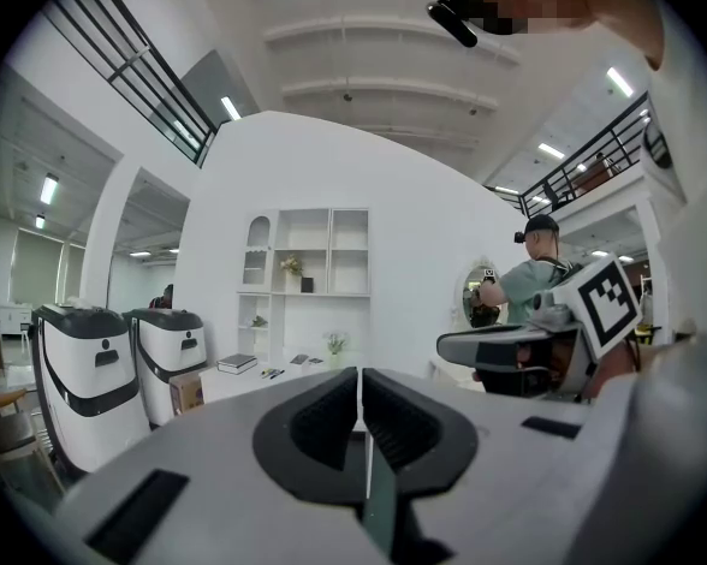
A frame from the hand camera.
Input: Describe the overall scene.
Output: This is a bright, white-walled indoor space with a high ceiling and upper-level railings. A shelf unit stands against the far wall, with two white and black machines to the left. On the right, a person wearing a cap and headgear faces an ornate mirror.
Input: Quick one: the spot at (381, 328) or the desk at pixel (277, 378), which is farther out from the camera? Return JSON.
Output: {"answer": "spot at (381, 328)"}
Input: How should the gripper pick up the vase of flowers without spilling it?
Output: Grip the vase gently around its body, keep it upright and move it slowly.
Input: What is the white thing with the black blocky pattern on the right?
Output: A square visual marker
